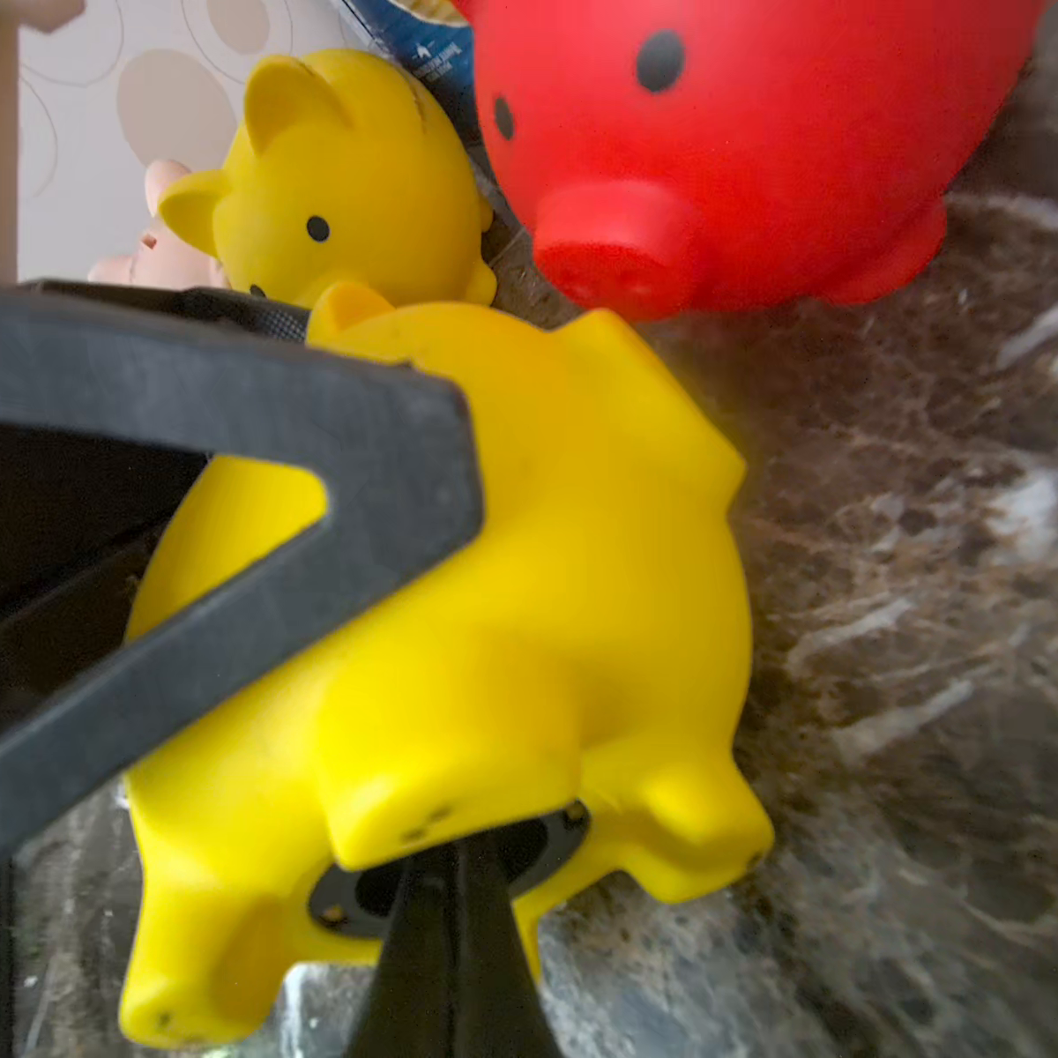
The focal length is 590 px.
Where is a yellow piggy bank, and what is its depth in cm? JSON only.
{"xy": [344, 192], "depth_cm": 19.2}
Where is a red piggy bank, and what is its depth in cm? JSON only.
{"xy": [732, 148], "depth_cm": 9.6}
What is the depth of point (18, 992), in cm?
30.2
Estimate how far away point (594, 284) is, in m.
0.127
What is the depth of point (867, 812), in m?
0.102
